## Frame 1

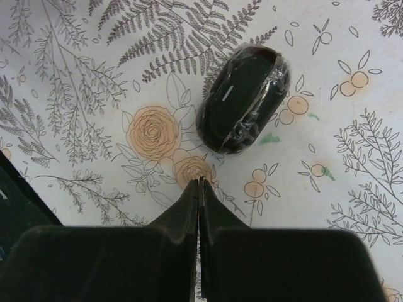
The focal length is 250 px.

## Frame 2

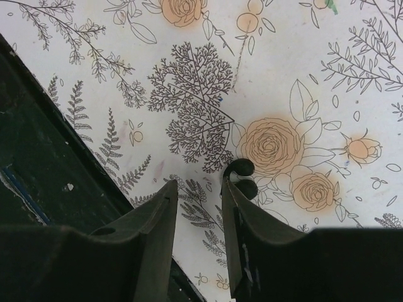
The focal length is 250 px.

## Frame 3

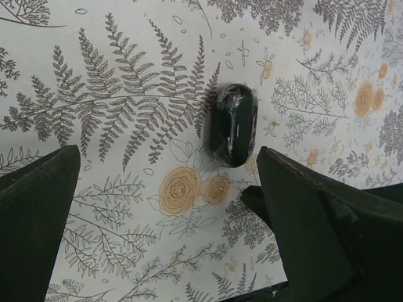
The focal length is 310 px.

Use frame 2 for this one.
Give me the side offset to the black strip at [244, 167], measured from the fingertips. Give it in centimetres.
2.9 cm to the right.
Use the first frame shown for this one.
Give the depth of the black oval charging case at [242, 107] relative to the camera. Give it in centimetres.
About 13.7 cm from the camera.
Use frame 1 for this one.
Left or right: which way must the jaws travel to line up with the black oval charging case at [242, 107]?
Right.
